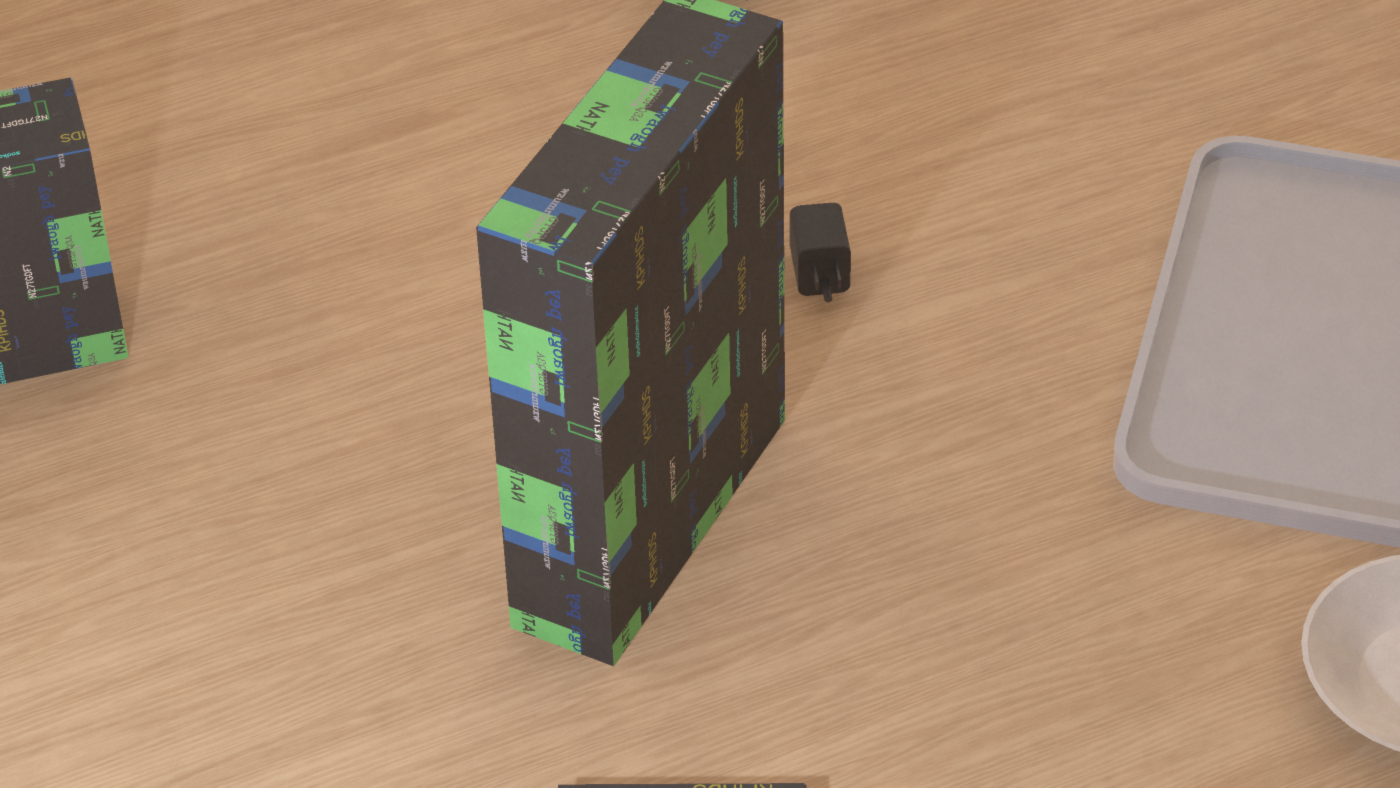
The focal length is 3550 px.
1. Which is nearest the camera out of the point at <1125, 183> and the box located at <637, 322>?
the box located at <637, 322>
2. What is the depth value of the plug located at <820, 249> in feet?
around 6.6 feet
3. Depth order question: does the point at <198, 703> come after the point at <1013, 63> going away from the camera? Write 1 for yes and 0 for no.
0
